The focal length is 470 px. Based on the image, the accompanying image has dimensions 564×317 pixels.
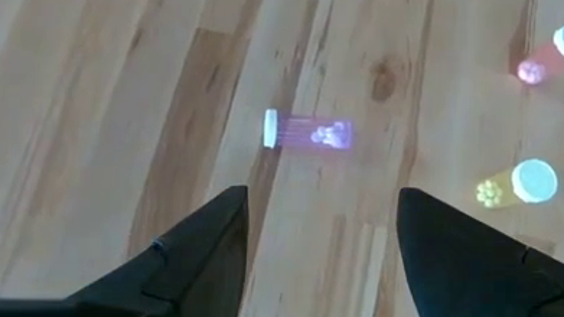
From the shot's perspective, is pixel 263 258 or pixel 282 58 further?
pixel 282 58

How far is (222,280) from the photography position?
79 millimetres

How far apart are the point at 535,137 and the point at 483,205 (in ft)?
0.24

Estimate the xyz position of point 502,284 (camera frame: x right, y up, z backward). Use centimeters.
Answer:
(3.1, -1.8, -6.6)

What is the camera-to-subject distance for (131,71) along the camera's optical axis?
0.35 meters

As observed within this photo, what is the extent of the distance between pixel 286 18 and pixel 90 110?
166 millimetres

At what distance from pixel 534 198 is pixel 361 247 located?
11.7 cm

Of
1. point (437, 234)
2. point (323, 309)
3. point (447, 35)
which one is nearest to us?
point (437, 234)

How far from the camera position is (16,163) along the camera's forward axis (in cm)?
32.9

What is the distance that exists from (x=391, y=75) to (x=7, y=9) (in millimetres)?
302

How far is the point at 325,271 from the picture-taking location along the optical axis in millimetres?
329

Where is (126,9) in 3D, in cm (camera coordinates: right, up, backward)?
(-12.2, 11.7, -36.1)

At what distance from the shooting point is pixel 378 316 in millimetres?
325

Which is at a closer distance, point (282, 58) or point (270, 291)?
point (270, 291)

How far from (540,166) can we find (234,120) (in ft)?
0.69

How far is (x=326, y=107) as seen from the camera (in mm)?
356

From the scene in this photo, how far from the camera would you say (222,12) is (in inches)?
14.45

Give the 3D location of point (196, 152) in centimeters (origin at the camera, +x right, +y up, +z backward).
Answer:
(-6.2, 0.5, -34.1)

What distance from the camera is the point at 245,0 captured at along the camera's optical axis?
0.37 meters

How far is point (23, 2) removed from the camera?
1.167 feet

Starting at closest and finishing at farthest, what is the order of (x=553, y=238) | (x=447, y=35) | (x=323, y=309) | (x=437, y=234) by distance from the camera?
(x=437, y=234) < (x=323, y=309) < (x=553, y=238) < (x=447, y=35)

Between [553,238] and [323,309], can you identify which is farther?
[553,238]

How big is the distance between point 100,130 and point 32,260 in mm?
97
